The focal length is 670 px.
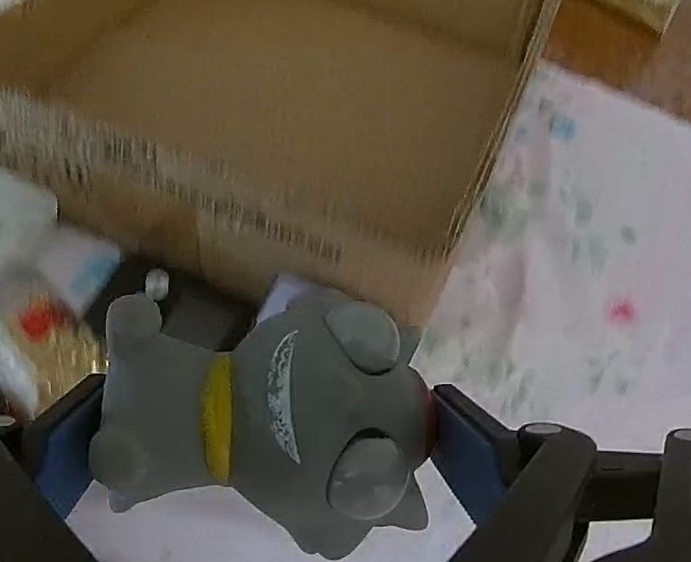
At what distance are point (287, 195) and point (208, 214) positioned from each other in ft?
0.14

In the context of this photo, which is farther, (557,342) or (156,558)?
(557,342)

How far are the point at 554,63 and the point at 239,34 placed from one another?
8.67 inches

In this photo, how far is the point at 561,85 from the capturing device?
1.403 feet

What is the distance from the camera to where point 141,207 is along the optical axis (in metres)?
0.28

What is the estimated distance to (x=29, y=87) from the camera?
1.095 feet

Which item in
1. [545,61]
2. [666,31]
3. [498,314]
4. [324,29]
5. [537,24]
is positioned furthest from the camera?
[666,31]

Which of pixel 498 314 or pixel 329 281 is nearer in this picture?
pixel 329 281

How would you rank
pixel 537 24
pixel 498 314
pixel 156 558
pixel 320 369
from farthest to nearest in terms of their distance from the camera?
pixel 537 24, pixel 498 314, pixel 156 558, pixel 320 369

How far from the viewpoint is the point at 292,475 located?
0.11 metres

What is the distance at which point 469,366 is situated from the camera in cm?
29.8

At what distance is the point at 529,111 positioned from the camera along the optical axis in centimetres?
40.6

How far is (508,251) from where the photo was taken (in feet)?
1.11

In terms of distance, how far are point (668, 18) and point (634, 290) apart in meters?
0.29

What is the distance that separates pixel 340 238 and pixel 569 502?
17.0 cm

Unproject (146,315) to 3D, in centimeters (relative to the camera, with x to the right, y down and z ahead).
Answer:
(-3.6, 0.7, 11.9)

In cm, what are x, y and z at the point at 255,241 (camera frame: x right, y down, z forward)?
(-3.5, -1.5, 25.9)

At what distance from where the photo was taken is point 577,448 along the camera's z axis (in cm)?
9.2

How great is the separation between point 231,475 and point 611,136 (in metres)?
0.37

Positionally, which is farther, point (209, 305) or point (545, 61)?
point (545, 61)

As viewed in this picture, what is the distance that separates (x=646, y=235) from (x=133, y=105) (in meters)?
0.30

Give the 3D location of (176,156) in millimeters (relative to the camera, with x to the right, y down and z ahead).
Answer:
(-62, -46, 240)

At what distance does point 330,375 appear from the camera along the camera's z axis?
0.380ft
